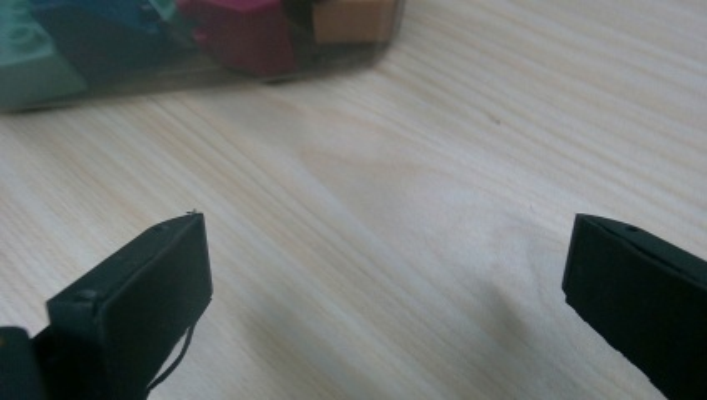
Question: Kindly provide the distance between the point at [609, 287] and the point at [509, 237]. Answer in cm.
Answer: 4.8

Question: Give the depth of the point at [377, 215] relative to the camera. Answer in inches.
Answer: 5.0

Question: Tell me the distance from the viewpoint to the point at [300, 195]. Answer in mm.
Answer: 130

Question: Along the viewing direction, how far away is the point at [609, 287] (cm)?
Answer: 7.4

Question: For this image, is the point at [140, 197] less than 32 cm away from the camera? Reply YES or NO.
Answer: YES

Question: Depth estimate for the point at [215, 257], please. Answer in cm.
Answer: 12.1

